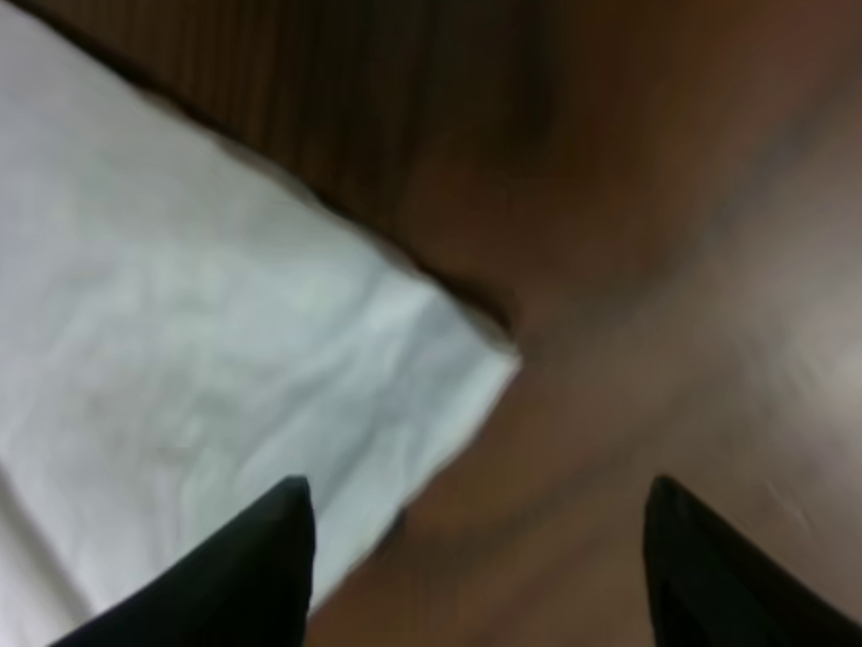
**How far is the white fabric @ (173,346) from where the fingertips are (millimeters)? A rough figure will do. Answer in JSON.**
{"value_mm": 101}

